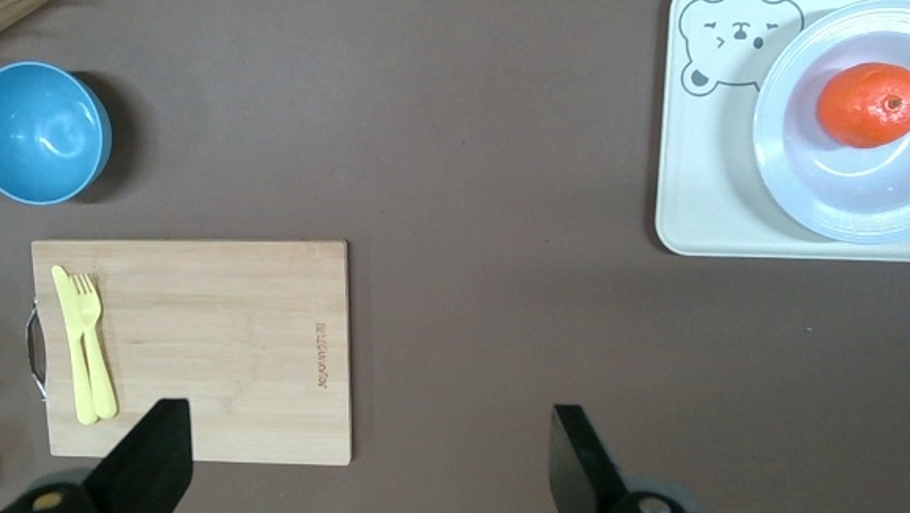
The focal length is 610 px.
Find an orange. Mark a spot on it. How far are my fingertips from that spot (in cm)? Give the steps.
Where the fingertips would meet: pixel (371, 438), depth ~ 16.4 cm
Orange: pixel (866, 104), depth ~ 53.1 cm
Ahead = object depth - fingertip depth = 53.1 - 16.4 = 36.7 cm
Right of the fingertips ~ 41.1 cm
Down from the fingertips ~ -15.2 cm
Total distance = sqrt(ahead**2 + right**2 + down**2) = sqrt(36.7**2 + 41.1**2 + (-15.2)**2) = 57.2 cm
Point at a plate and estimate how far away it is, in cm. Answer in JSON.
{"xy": [795, 136], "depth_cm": 58.6}
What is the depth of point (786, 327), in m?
0.61
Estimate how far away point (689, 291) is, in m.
0.61
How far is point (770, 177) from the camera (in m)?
0.59
